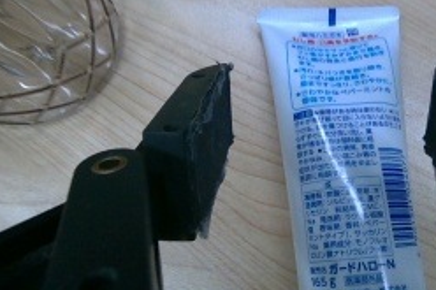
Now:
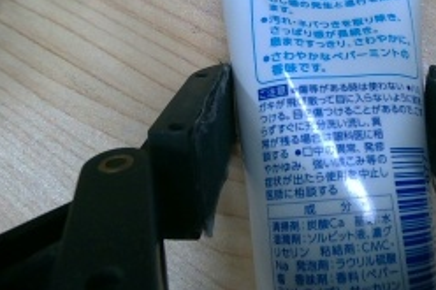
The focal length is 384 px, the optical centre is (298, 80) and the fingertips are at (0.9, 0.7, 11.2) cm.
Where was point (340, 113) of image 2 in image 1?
[345, 126]
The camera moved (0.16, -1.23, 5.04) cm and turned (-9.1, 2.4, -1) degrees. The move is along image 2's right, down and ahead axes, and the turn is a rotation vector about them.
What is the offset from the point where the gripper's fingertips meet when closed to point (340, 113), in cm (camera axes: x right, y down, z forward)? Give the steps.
Same point in image 1: (345, 126)
Lens distortion: small
With the camera's turn undone = (345, 126) rotated by (9.1, -2.4, 1) degrees = (328, 65)
Parallax in y = 65 - 113 = -48 px
Pixels from centre = 65 - 80 = -15 px
Depth = (focal length * move down - pixels from centre * move ahead) / parallax = (384 * (-1.23) - (-15) * 5.04) / (-48) = (-472.32 - (-75.6)) / (-48) = -396.72 / (-48) = 8.3 cm
Right of the camera = (x - centre x) * depth / focal length = (340 - 298) * 8.3 / 384 = 0.9 cm
Down from the camera = (y - centre y) * depth / focal length = (113 - 80) * 8.3 / 384 = 0.7 cm
Offset = (right, down, depth) - fingertips = (0.9, 0.7, 8.3) - (0.9, 0.7, 11.2) = (0.0, 0.0, -2.9) cm
Would the fingertips close on that exact spot? maybe
